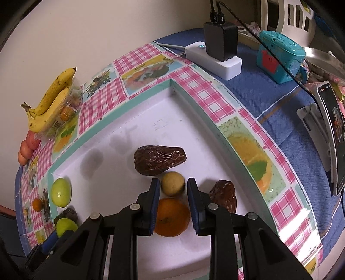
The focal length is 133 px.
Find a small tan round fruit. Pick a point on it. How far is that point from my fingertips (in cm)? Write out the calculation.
Where the fingertips would meet: pixel (172, 184), depth ≈ 12.9 cm
Small tan round fruit: pixel (173, 183), depth ≈ 11.2 cm
Forward = object depth - fingertip depth = 11.2 - 12.9 = -1.7 cm
Right of the fingertips ≈ 0.0 cm
Down from the fingertips ≈ -0.6 cm
Total distance = sqrt(forward^2 + right^2 + down^2) = sqrt((-1.7)^2 + 0.0^2 + (-0.6)^2) = 1.8 cm
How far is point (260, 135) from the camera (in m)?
0.139
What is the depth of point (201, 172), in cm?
13.9
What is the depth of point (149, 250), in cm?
11.8
